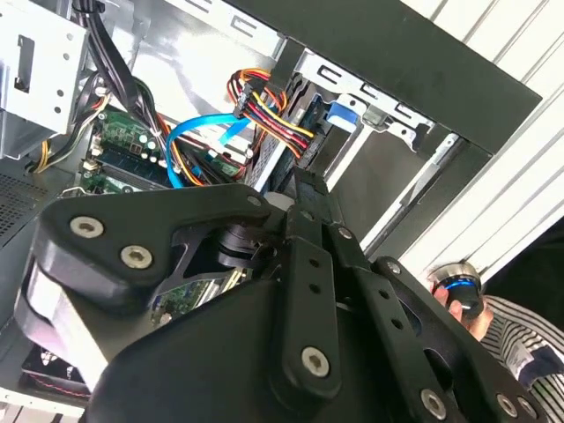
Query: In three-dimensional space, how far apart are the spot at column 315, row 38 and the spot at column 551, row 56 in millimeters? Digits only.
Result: 307
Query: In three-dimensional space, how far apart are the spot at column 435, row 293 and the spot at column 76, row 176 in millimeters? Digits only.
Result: 465
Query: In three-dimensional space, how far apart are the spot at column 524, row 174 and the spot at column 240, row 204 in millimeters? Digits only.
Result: 417
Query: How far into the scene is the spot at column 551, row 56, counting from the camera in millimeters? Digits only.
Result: 333
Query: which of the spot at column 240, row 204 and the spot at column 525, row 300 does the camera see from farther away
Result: spot at column 525, row 300
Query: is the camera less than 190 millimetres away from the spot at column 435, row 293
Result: No.
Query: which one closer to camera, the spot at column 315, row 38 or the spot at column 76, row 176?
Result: spot at column 315, row 38
